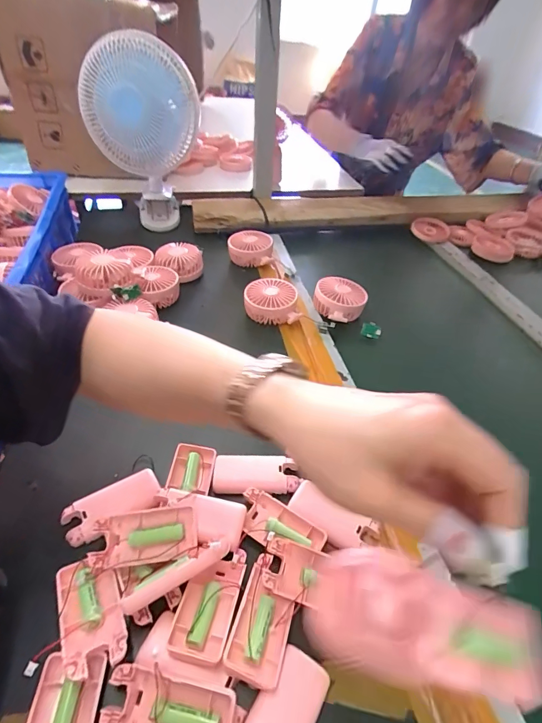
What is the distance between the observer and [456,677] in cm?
19.2

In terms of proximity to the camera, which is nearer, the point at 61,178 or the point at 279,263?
the point at 279,263

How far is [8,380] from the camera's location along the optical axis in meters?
0.26

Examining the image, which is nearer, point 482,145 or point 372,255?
point 372,255

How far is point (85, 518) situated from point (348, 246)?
770 mm

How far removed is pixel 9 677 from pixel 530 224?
1147mm

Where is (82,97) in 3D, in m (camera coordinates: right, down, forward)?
(-0.340, -0.477, 0.692)

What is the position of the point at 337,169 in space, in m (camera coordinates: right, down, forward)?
(0.200, -0.581, 1.158)

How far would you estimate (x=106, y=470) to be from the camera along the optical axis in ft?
1.77

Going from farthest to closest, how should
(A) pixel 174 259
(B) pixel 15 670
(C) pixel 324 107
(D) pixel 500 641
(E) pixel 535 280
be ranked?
(C) pixel 324 107 → (E) pixel 535 280 → (A) pixel 174 259 → (B) pixel 15 670 → (D) pixel 500 641

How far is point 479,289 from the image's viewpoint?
0.73m

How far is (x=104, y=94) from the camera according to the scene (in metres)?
0.69

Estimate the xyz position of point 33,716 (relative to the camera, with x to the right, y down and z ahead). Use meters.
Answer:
(-0.169, 0.254, 0.274)

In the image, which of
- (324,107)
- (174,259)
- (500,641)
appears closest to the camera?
(500,641)

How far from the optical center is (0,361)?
0.25 m

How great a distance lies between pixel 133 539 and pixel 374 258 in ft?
2.43

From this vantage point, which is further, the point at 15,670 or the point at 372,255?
the point at 372,255

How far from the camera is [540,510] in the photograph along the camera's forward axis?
536 millimetres

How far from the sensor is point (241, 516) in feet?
1.26

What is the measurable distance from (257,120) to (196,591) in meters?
0.95

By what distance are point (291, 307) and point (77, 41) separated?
71.5 centimetres

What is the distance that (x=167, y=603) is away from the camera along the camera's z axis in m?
0.33

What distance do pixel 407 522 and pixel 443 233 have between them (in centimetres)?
85.4
